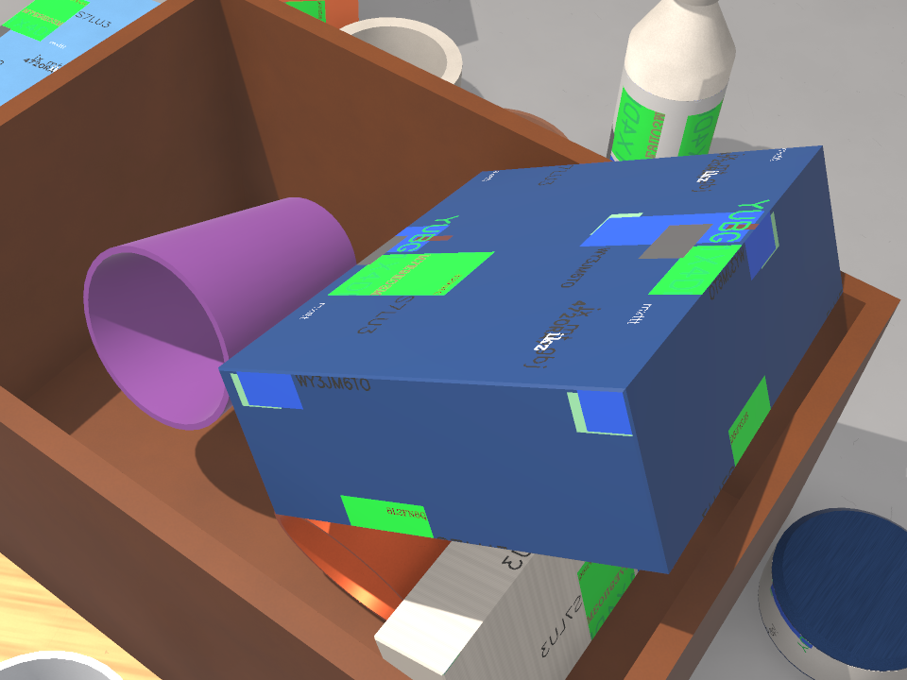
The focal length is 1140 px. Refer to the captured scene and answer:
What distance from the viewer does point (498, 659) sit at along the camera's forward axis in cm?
46.3

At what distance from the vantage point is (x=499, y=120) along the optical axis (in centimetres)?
52.9

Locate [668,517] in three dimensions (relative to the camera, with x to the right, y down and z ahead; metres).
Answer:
(0.063, 0.052, 0.335)

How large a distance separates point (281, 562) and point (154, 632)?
0.10 metres

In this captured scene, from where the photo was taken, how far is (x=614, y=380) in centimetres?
31.7

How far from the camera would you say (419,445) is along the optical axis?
0.37m

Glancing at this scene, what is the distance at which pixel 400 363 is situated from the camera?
36.6cm

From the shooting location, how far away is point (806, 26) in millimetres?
879

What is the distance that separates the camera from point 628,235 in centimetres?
41.3

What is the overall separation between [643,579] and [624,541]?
241mm

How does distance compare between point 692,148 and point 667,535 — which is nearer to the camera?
point 667,535

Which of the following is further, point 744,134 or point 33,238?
point 744,134

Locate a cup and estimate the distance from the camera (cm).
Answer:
[232, 288], 48.5 cm

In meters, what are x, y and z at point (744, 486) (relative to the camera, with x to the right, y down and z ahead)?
(0.151, 0.076, 0.590)

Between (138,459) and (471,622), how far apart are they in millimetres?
238

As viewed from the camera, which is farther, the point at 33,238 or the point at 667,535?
the point at 33,238

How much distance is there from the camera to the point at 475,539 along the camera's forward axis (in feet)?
1.23

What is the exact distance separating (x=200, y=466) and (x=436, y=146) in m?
0.21
